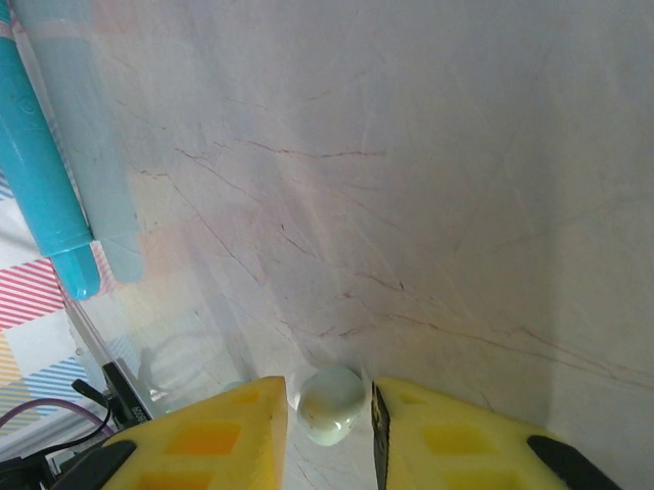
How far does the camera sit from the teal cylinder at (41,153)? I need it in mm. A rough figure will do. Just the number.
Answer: 249
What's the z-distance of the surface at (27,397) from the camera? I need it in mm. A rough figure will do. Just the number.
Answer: 574
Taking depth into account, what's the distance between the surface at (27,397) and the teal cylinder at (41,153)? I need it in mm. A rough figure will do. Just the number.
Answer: 494
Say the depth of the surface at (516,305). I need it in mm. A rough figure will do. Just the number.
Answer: 63
